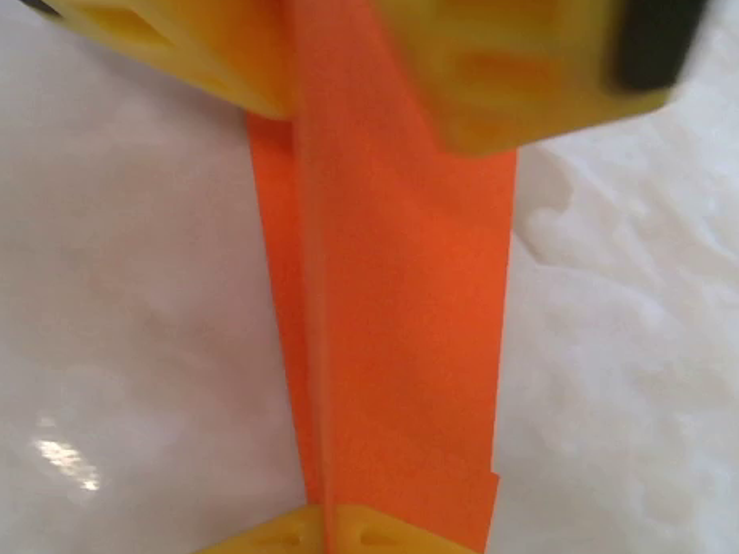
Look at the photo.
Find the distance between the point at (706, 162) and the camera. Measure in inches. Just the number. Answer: 7.0
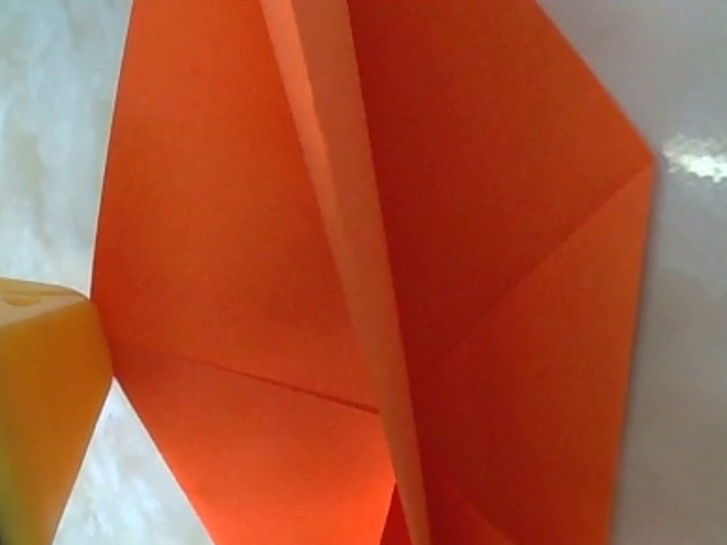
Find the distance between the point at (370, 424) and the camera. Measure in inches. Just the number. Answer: 4.7
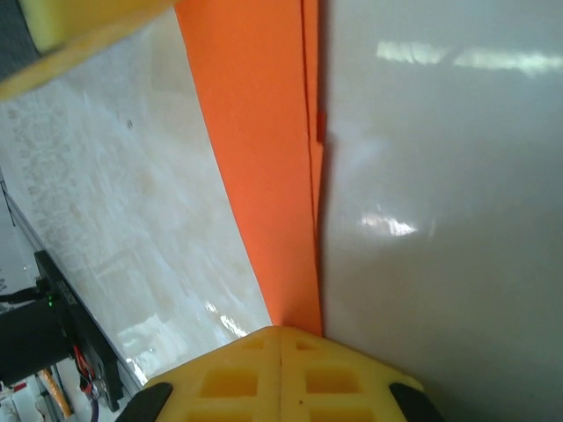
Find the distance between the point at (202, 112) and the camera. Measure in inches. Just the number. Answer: 3.5
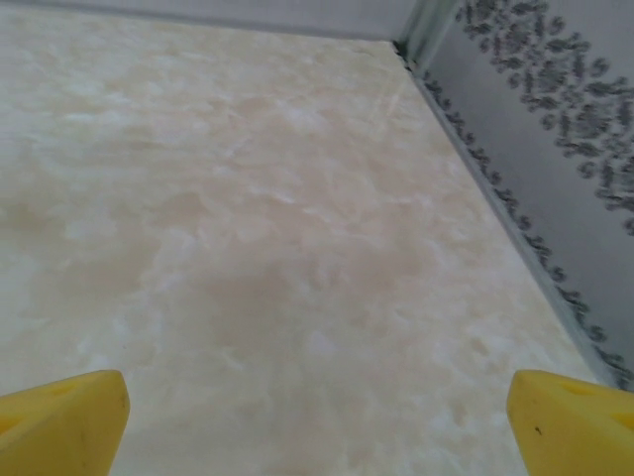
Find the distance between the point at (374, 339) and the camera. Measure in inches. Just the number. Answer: 9.5
